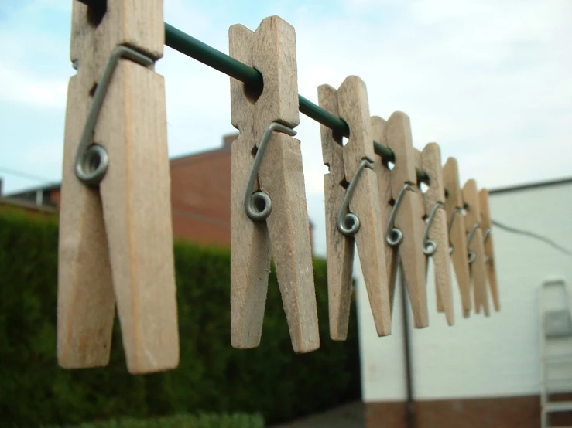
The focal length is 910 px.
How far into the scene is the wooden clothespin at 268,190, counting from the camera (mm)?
Around 186 mm
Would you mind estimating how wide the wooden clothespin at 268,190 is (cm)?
Around 1.5 cm
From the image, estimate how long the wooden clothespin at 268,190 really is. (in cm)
Around 6.8 cm
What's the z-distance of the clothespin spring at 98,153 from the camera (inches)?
Around 5.9 in
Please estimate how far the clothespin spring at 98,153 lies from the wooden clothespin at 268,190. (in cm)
Around 4.6 cm
